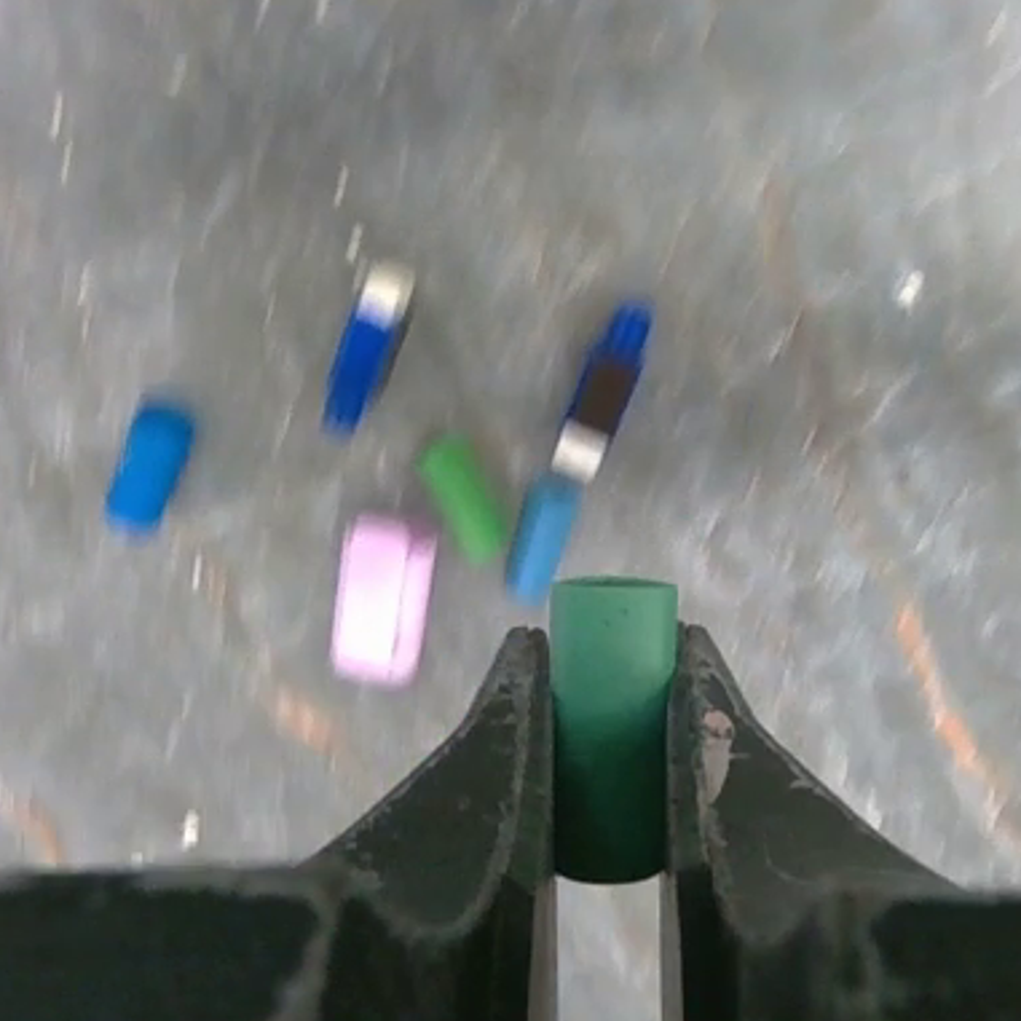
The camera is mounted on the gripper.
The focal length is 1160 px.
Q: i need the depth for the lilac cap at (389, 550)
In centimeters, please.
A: 28.9
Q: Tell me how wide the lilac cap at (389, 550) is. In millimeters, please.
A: 22
